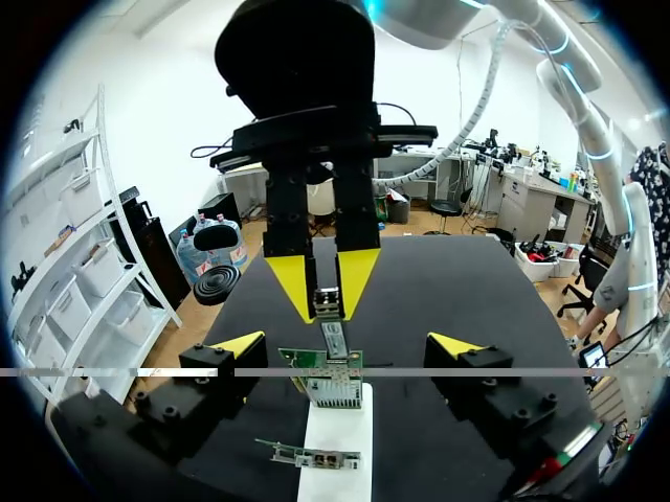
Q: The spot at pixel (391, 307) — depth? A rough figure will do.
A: It's roughly 15 inches from the lens.
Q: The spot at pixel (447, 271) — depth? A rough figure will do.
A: It's roughly 18 inches from the lens.
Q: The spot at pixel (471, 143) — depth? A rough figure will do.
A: It's roughly 75 inches from the lens.
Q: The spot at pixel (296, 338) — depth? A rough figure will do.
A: It's roughly 13 inches from the lens.
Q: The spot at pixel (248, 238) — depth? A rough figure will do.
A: It's roughly 92 inches from the lens.
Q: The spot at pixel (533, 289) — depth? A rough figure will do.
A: It's roughly 14 inches from the lens.
